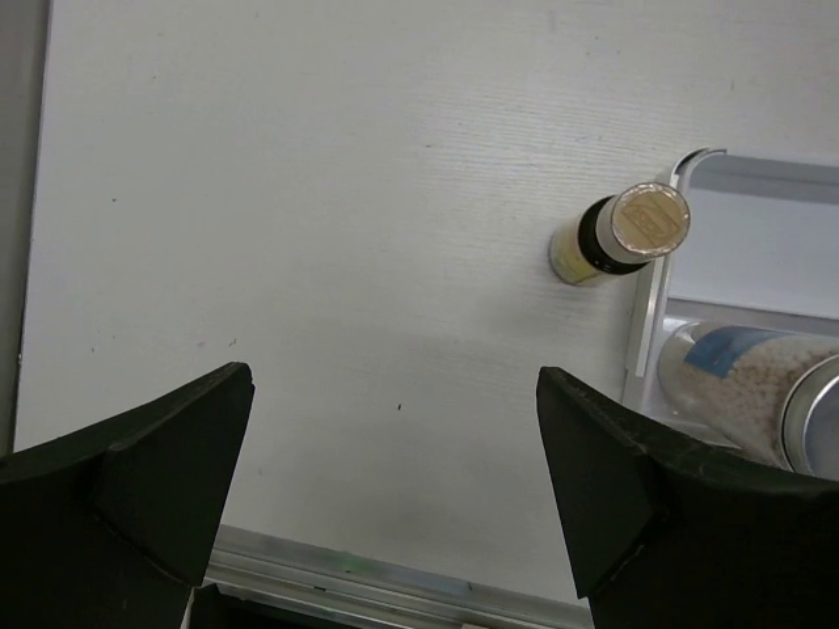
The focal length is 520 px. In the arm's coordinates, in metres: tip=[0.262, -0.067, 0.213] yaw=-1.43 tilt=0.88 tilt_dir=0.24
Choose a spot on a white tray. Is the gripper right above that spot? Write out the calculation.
White tray: pixel (755, 262)
Where the gripper would land: (440, 339)
Offset right in the picture ≈ 0.194 m
Offset up in the picture ≈ 0.049 m
Picture right, in the arm's axes = (cos(yaw), sin(yaw)) = (cos(-1.43), sin(-1.43)) = (0.140, -0.990)
Picture up, in the arm's axes = (-sin(yaw), cos(yaw)) = (0.990, 0.140)
Move = offset right * picture right + offset up * picture up = 0.194 * (0.140, -0.990) + 0.049 * (0.990, 0.140) = (0.076, -0.185) m
New position = tip + move = (0.262, -0.067) + (0.076, -0.185) = (0.338, -0.252) m
Distance to move = sqrt(0.076^2 + (-0.185)^2) = 0.200 m
Lined up (within 0.02 m)? 0.200 >= 0.02, so no
